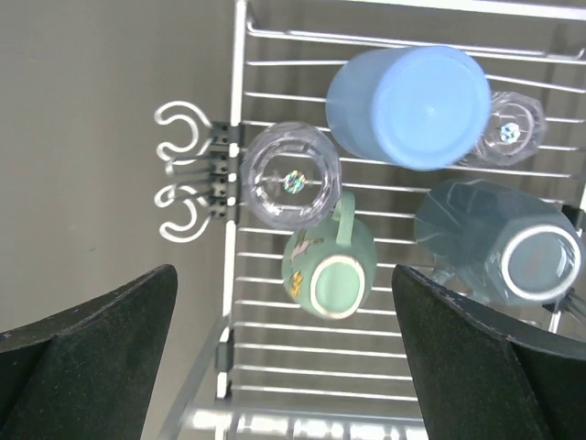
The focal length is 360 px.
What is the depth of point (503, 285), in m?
0.22
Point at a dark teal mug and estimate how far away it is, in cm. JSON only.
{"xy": [499, 252], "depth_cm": 21.6}
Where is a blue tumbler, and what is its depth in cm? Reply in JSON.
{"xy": [409, 105], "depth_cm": 17.8}
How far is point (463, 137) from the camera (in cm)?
18.4
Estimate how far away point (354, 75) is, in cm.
23.0
